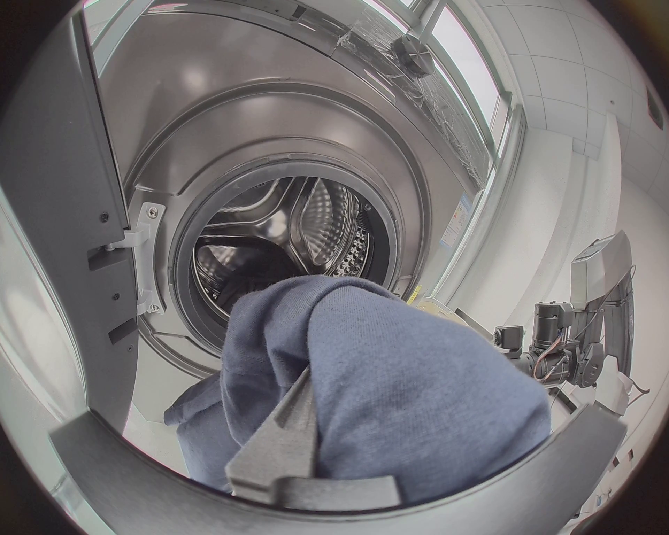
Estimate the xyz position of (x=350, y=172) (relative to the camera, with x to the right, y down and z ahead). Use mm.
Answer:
(17, -103, 185)

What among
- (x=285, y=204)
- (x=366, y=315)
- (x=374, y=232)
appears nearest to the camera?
(x=366, y=315)

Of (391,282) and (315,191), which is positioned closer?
(391,282)

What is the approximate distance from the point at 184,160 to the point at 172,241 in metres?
0.08

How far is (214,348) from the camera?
213 mm

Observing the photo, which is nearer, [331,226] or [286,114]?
[286,114]

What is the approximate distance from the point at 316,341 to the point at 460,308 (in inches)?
103.03

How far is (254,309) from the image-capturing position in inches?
3.16

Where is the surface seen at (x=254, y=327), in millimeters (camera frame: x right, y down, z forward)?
(-38, 29, 79)

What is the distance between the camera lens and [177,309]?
16.9 cm

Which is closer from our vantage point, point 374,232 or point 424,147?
point 424,147

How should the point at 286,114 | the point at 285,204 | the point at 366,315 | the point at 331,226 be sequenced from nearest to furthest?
the point at 366,315 < the point at 286,114 < the point at 285,204 < the point at 331,226

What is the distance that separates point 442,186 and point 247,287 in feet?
1.52

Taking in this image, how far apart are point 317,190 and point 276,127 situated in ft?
1.16

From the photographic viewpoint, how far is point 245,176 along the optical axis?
143mm

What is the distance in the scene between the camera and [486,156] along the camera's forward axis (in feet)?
0.89

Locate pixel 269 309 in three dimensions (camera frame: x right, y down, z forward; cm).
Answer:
(-3.1, 2.0, 8.2)

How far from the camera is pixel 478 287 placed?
1879 mm

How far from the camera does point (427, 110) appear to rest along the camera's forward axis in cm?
16.7

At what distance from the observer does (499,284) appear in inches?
66.70

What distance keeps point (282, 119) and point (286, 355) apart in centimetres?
18.6

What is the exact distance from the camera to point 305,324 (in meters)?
0.07

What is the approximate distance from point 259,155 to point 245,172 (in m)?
0.02
